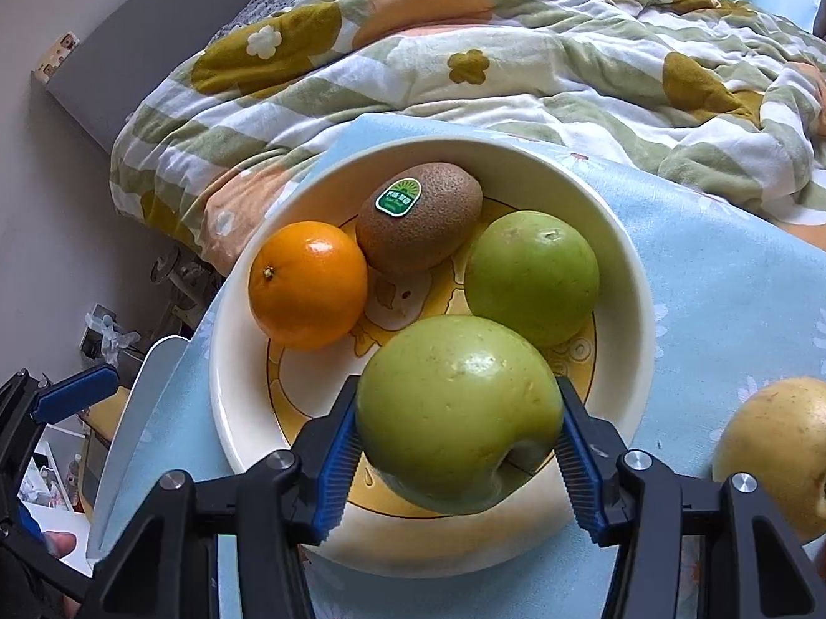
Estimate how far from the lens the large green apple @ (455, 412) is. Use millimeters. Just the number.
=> 78
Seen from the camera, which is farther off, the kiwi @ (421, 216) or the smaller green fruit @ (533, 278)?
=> kiwi
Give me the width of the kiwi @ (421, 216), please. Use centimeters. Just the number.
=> 6.1
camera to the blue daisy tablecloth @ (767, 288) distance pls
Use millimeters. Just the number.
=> 151
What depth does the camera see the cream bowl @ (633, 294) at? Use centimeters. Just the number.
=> 13.3
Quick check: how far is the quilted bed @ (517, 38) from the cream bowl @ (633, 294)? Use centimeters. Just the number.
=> 52.9
